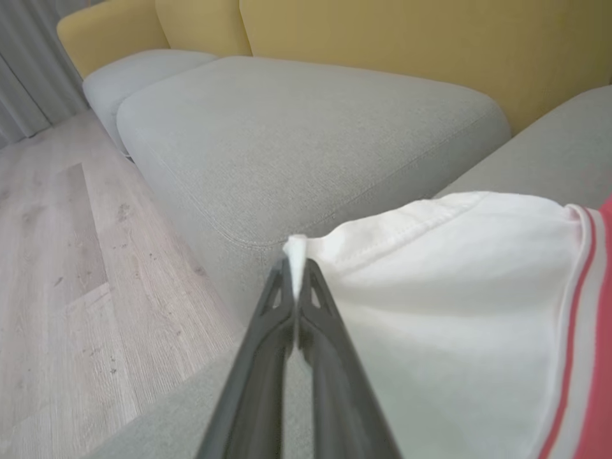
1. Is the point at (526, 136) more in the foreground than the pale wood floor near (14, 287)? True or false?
true
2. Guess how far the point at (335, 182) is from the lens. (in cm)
around 43.2 cm
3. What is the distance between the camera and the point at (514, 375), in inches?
around 7.0 in
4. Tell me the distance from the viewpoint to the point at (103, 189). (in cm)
around 138.7 cm
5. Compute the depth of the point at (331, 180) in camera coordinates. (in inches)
around 17.1 in
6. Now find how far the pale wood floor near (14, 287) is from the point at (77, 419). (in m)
around 0.656 m
